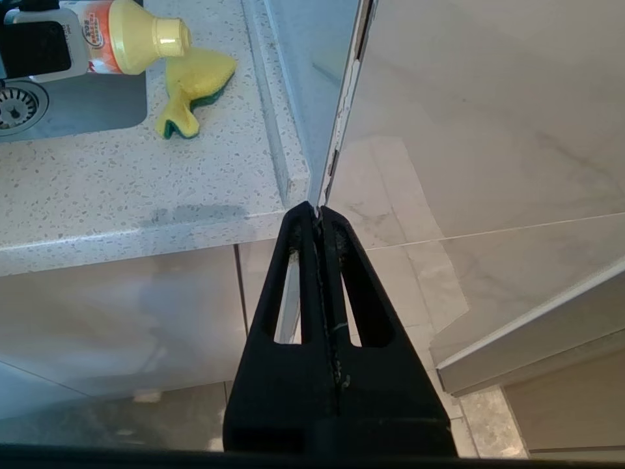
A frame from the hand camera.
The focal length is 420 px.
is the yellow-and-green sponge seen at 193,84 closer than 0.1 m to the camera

No

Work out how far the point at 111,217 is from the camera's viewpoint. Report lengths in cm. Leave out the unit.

28.6

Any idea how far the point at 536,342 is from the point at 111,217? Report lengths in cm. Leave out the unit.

70.7

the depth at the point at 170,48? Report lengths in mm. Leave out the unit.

301

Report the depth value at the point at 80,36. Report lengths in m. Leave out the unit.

0.268

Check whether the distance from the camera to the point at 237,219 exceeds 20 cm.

Yes

